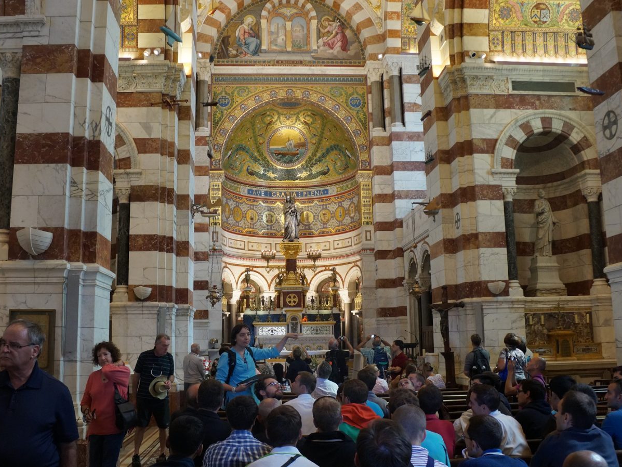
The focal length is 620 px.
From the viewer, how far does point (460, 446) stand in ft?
16.2

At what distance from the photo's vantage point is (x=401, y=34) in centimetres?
2273

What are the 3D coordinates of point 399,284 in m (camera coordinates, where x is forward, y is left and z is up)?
(21.30, -3.03, -1.73)

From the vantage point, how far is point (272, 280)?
2741 centimetres

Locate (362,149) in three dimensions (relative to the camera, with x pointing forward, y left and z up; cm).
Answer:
(2388, -199, 322)

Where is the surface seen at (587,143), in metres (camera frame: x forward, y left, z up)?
(13.14, -5.75, 1.87)

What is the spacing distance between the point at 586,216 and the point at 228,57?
1592cm

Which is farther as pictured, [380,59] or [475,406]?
[380,59]

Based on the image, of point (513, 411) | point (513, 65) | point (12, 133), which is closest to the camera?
point (513, 411)

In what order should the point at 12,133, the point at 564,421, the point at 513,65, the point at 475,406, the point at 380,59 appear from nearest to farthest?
the point at 564,421
the point at 475,406
the point at 12,133
the point at 513,65
the point at 380,59

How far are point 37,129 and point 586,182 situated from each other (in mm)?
10983

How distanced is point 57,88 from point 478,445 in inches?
253

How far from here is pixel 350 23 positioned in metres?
24.6

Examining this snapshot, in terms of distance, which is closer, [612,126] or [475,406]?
[475,406]

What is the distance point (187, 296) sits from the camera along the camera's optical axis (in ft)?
43.9

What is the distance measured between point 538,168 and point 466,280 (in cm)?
403

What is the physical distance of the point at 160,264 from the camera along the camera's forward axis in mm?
12334

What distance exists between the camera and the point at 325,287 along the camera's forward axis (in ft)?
90.0

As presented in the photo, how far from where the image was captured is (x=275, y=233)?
28067 mm

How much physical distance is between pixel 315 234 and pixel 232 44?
29.3 ft

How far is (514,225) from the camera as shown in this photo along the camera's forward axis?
1351 centimetres

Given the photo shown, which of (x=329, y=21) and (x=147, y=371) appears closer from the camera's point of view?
(x=147, y=371)

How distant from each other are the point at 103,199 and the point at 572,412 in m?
6.06
